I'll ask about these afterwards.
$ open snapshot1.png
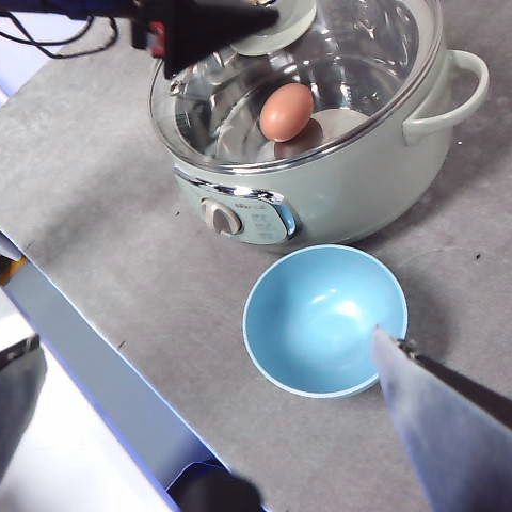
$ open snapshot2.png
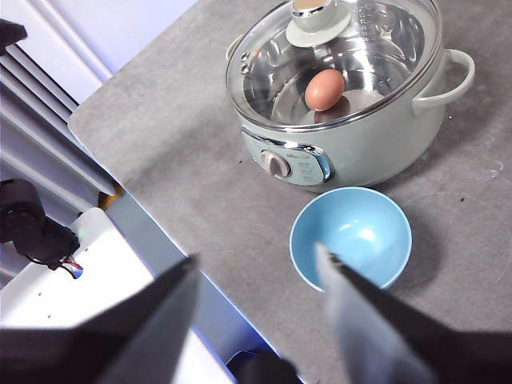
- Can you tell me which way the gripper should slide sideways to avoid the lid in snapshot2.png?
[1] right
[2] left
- [2] left
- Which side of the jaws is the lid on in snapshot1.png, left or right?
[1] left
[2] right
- [2] right
